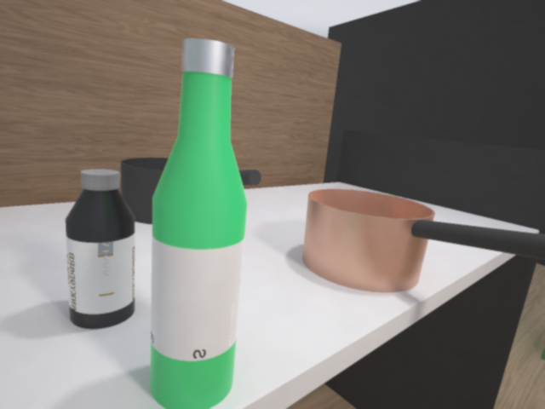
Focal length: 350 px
[INFO] distance from camera to the bottle at pixel (197,240): 0.200 meters
[INFO] the pot at pixel (389,241) camera range: 0.408 meters
[INFO] the pot at pixel (389,241) distance from the bottle at pixel (197,240): 0.276 meters
[INFO] spatial distance pixel (230,329) to pixel (527,154): 0.893 meters
